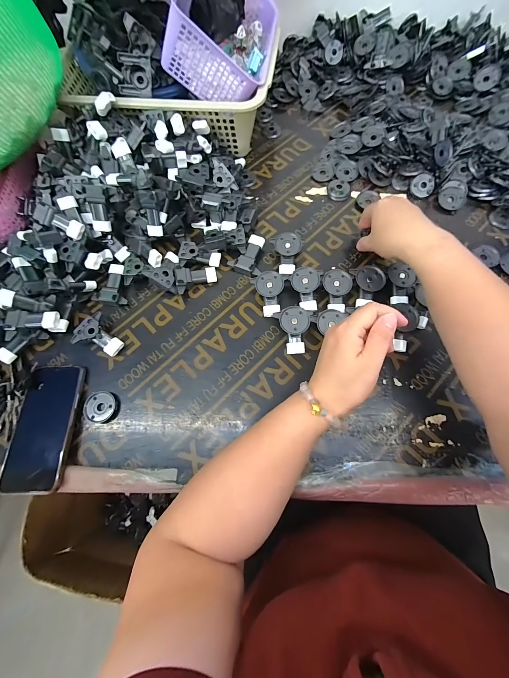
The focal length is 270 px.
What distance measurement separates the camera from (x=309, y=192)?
0.507 meters

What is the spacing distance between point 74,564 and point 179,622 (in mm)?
543

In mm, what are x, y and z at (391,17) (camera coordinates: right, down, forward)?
(291, -686, 580)

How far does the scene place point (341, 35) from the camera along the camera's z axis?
58.1 cm

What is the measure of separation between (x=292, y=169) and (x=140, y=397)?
1.628 feet

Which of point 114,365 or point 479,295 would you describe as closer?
point 479,295

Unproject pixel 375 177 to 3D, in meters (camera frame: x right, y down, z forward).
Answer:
(0.225, -0.301, 0.505)

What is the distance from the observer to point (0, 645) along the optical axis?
88.2 centimetres

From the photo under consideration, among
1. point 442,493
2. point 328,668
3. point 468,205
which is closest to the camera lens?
point 328,668

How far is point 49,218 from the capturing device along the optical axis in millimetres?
398

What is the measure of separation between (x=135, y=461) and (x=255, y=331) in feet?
0.793

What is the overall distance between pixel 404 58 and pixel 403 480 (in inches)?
31.77

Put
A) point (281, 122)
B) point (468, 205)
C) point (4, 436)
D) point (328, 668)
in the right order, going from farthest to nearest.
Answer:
point (281, 122)
point (468, 205)
point (4, 436)
point (328, 668)

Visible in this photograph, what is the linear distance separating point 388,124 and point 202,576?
2.442 ft

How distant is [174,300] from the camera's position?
1.439 ft

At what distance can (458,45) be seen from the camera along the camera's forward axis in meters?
0.582

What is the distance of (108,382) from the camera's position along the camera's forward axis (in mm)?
397

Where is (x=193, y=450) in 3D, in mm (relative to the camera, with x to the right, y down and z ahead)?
(-81, 148, 361)

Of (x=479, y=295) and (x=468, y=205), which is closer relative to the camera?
(x=479, y=295)

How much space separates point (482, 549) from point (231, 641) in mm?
467

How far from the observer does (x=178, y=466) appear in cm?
35.6

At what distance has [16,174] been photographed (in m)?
0.459

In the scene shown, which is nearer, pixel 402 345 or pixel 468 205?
pixel 402 345
